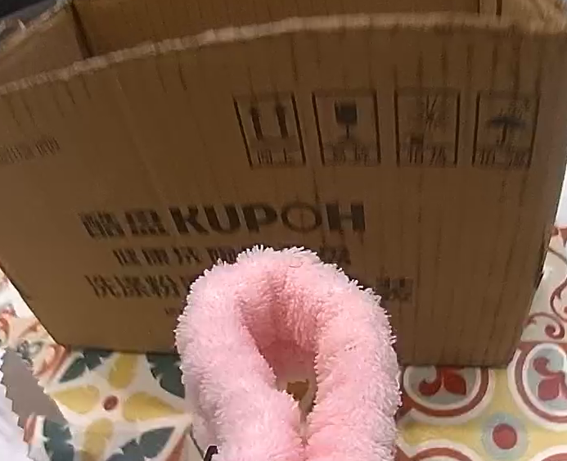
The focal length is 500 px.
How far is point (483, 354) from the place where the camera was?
0.19 m

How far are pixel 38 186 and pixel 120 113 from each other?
51 millimetres

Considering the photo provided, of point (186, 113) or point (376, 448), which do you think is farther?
point (186, 113)

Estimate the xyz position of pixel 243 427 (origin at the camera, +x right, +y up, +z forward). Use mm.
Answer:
(-8, -38, 94)

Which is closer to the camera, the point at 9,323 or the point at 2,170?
the point at 2,170

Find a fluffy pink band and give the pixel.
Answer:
[294,395]

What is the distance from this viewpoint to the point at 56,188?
168mm

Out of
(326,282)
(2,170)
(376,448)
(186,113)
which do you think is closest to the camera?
(376,448)

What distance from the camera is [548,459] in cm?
16.6

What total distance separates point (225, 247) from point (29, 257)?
0.09m

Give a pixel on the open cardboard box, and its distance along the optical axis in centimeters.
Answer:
(270,155), 14.6 centimeters

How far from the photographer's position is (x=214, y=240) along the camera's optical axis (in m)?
0.17

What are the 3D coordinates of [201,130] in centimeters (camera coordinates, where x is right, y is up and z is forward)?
(-2.3, 2.9, 14.4)

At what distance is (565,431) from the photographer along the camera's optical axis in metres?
0.17

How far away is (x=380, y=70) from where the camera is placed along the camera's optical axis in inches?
4.80

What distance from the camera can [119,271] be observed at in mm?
195

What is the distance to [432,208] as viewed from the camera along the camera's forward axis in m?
0.15

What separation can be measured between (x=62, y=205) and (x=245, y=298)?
0.314ft

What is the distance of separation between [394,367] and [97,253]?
5.15 inches
